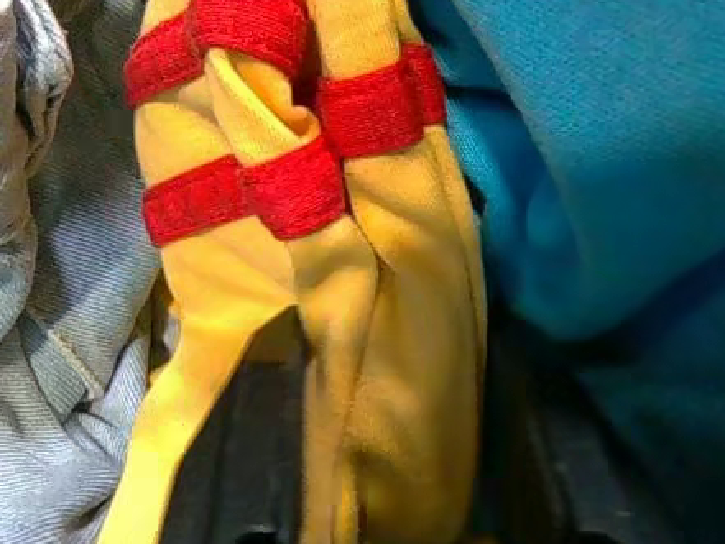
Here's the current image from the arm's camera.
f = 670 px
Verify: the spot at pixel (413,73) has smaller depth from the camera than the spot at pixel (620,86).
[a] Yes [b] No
b
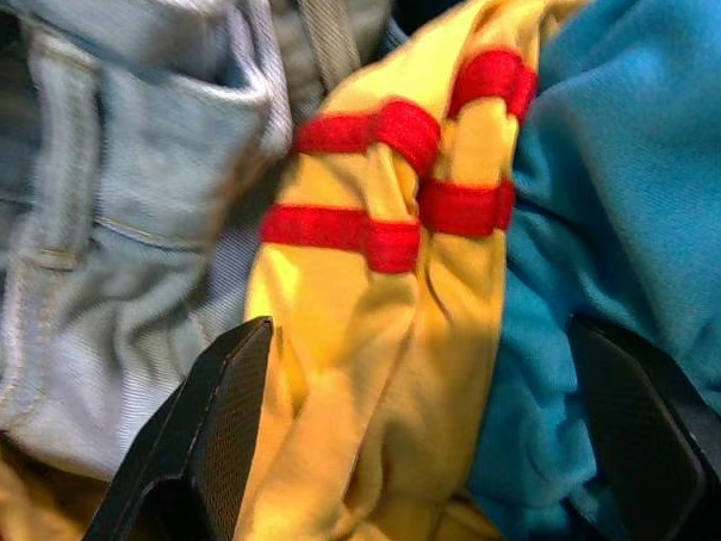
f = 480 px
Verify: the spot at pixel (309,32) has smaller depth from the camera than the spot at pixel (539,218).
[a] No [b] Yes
a
